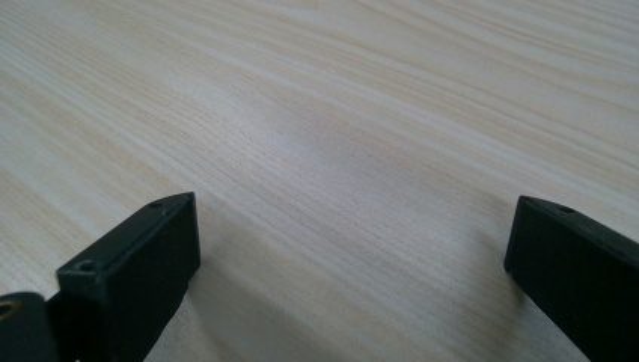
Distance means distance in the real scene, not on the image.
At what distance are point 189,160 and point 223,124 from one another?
0.062 ft

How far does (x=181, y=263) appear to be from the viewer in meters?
0.075

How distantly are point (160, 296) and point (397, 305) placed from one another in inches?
2.47

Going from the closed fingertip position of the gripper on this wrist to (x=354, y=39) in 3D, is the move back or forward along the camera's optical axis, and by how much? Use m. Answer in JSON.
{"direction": "forward", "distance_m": 0.031}

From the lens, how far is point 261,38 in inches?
5.68

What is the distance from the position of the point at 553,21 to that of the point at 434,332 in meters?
0.147

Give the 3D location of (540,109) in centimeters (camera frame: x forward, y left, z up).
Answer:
(12.5, -8.5, 2.7)

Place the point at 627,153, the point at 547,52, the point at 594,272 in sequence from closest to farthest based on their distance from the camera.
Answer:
the point at 594,272, the point at 627,153, the point at 547,52

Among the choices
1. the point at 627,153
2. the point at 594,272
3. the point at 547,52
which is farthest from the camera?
the point at 547,52

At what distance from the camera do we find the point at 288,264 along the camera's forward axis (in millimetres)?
100

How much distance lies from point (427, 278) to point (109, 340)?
80 millimetres

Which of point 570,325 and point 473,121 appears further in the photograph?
point 473,121

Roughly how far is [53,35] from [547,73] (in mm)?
215

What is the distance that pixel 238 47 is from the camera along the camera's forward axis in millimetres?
142

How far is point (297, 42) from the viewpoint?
0.143 m

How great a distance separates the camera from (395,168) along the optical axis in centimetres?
11.4

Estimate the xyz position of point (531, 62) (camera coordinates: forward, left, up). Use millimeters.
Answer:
(136, -89, 49)

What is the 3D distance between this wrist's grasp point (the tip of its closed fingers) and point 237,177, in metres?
0.038

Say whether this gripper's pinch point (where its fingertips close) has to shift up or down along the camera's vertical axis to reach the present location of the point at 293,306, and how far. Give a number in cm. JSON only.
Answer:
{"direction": "down", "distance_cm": 3.0}

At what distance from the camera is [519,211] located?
80mm

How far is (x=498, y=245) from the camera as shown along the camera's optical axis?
10.2 centimetres

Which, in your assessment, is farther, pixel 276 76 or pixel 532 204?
pixel 276 76

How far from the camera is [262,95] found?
0.426 ft

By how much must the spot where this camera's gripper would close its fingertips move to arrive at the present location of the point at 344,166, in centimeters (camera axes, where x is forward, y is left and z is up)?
(0.3, 0.0, 1.1)

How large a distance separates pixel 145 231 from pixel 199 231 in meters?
0.044

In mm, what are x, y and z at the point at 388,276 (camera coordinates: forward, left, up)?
(98, -21, -29)

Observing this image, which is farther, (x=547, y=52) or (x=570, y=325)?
(x=547, y=52)
